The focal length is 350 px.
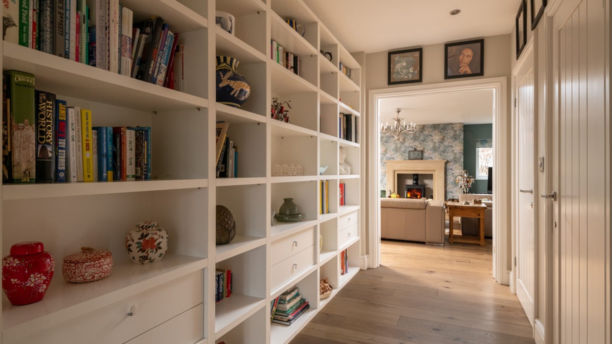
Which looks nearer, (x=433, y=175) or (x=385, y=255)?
(x=385, y=255)

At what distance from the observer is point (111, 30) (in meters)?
1.17

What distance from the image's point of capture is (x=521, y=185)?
9.87 ft

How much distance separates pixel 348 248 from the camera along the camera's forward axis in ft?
13.0

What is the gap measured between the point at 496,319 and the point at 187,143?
2561 millimetres

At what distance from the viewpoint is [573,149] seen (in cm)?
163

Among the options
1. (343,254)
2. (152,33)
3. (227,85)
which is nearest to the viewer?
(152,33)

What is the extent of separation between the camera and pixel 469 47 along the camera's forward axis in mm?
3600

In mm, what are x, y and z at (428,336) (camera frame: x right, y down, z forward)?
(823, 1108, 2328)

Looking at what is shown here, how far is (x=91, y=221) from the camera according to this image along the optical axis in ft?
4.50

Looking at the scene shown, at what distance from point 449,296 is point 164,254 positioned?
2.54 m

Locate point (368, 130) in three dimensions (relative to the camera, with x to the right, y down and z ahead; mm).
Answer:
(724, -485, 4004)

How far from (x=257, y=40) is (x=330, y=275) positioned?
2.15 metres

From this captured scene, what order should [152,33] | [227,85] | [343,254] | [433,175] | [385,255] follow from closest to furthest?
[152,33] → [227,85] → [343,254] → [385,255] → [433,175]

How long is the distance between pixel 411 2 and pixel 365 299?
2508 mm

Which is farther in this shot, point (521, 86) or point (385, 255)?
point (385, 255)

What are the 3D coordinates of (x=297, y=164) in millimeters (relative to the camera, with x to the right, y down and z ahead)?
(-71, -62, 2732)

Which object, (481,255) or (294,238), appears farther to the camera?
(481,255)

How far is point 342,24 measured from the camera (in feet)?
10.6

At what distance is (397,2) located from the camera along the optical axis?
2803mm

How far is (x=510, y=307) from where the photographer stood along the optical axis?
2840 millimetres

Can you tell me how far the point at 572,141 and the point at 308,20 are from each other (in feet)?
6.36

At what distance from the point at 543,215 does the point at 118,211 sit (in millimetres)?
2373
